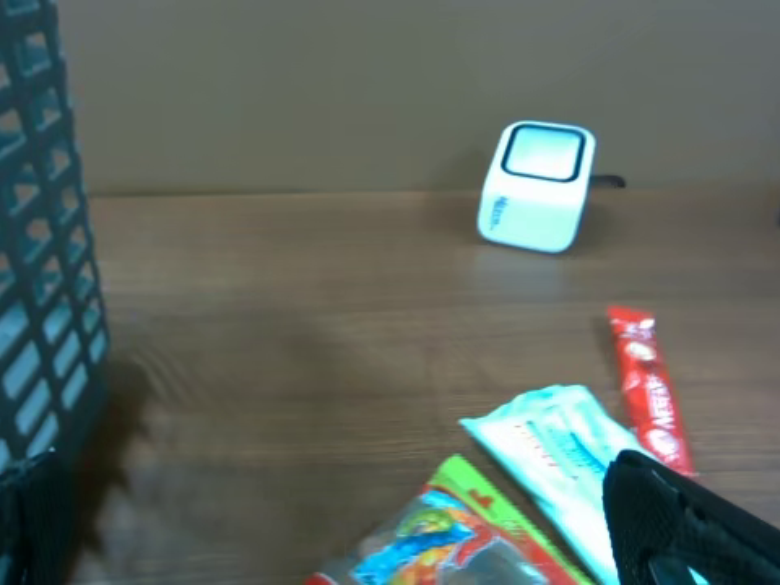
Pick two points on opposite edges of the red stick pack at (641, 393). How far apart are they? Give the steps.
Actual span ≈ 3.1 cm
Endpoints: (624, 398), (670, 386)
Span in the image = √((670 - 624)² + (398 - 386)²) = 48 px
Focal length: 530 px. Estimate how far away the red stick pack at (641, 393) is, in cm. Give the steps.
Distance = focal length · actual span / span in the image = 530 · 3.1 / 48 = 34.2 cm
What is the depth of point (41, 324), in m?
0.242
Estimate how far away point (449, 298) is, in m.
0.442
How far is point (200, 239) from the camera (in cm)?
53.0
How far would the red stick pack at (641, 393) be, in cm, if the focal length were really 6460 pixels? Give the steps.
Distance = focal length · actual span / span in the image = 6460 · 3.1 / 48 = 417.2 cm
